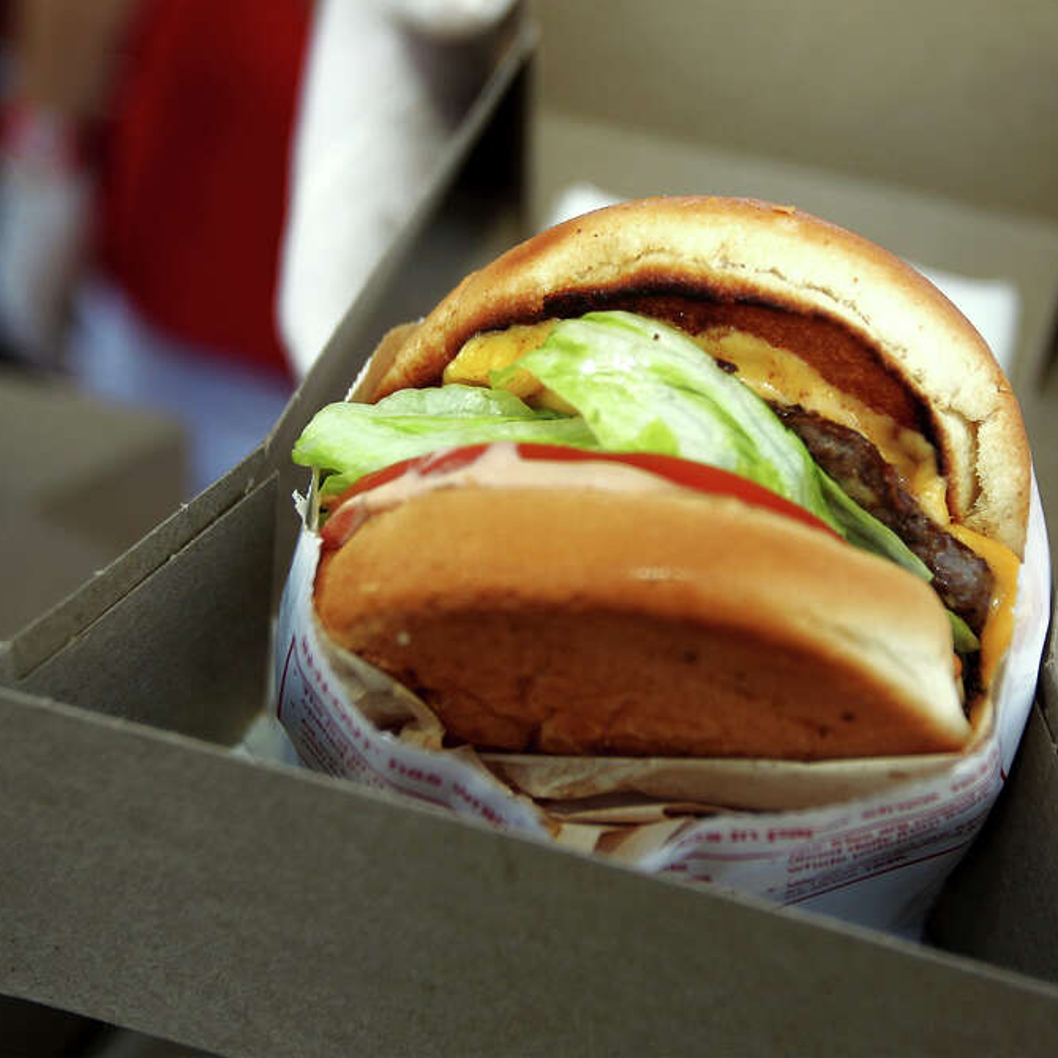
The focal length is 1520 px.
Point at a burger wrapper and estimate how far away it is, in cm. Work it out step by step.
Position in the image: (681, 802)
Opposite edges: (283, 728), (989, 809)
Size in pixels = sqrt((989 - 283)^2 + (809 - 728)^2) = 711 px
Real size: about 11.1 cm
Distance = focal length * real size / size in pixels = 1520 * 11.1 / 711 = 23.7 cm
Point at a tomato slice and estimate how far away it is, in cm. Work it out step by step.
Position in the image: (562, 452)
Opposite edges: (343, 490), (839, 536)
Size in pixels = sqrt((839 - 343)^2 + (536 - 490)^2) = 498 px
Real size: about 7.4 cm
Distance = focal length * real size / size in pixels = 1520 * 7.4 / 498 = 22.6 cm
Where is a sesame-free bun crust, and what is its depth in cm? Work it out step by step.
Position in the image: (643, 624)
Opposite edges: (319, 580), (951, 670)
Size in pixels = sqrt((951 - 319)^2 + (670 - 580)^2) = 638 px
Real size: about 9.2 cm
Distance = focal length * real size / size in pixels = 1520 * 9.2 / 638 = 21.9 cm
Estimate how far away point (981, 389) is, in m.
0.260
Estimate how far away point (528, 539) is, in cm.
21.5
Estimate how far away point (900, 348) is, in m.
0.259
